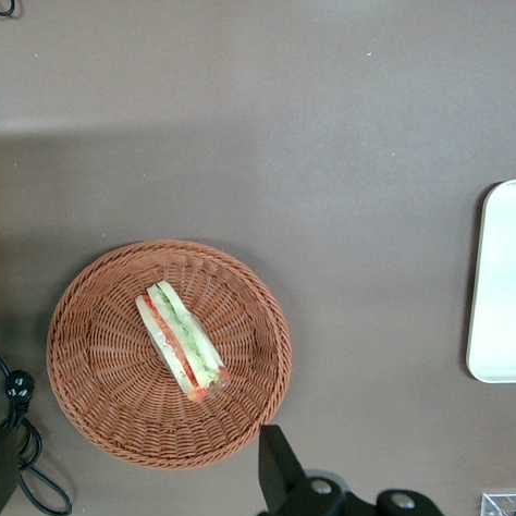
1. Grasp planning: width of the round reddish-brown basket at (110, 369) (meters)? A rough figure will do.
approximately 0.29 meters
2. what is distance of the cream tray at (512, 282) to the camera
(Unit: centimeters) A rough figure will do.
approximately 54 centimeters
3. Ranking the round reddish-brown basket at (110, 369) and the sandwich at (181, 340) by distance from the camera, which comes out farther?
the round reddish-brown basket
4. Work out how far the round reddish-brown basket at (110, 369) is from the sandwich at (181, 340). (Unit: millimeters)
approximately 145 millimeters
